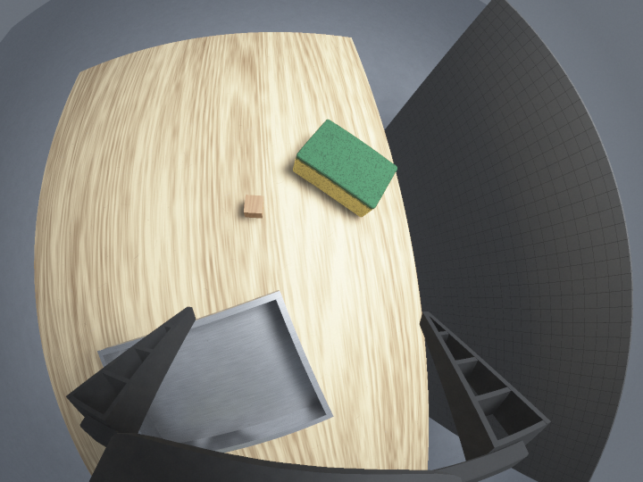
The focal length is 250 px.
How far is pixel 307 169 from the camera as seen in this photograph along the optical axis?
27.1 centimetres

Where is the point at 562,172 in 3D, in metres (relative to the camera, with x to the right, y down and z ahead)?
(0.371, -0.105, 0.248)

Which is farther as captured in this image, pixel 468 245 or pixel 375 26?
pixel 375 26

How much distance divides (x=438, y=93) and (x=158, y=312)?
2.267ft

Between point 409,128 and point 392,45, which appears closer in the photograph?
point 409,128

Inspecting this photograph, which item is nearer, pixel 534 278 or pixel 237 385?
pixel 237 385

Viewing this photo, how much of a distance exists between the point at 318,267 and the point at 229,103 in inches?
9.95

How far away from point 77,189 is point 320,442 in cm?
47.2

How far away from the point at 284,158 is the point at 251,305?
0.181 metres

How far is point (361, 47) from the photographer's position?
4.059 ft

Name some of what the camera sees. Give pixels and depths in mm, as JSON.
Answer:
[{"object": "cube", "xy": [254, 206], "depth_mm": 259}, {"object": "sponge", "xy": [345, 168], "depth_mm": 267}, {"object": "tray", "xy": [235, 380], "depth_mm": 238}]

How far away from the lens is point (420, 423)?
27.5 centimetres

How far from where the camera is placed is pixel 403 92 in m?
1.224

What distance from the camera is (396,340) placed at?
0.289 m

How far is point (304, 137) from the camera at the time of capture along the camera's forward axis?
309 mm

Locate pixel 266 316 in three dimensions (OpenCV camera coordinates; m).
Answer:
(-0.060, 0.082, 0.259)

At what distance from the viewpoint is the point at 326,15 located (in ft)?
4.113

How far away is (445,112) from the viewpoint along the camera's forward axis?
48.5 centimetres
